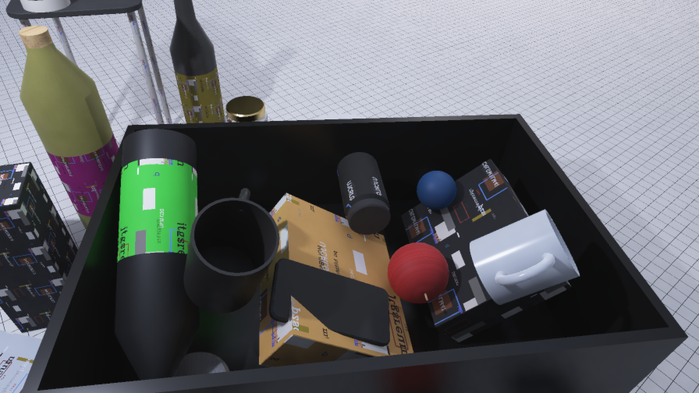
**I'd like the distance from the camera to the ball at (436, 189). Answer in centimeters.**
62.5

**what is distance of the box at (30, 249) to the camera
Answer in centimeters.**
50.2

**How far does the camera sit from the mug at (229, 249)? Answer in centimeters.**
53.3

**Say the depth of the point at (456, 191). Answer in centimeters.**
66.5

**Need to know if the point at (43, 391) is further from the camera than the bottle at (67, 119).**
No.

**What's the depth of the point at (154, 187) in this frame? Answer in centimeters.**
51.9

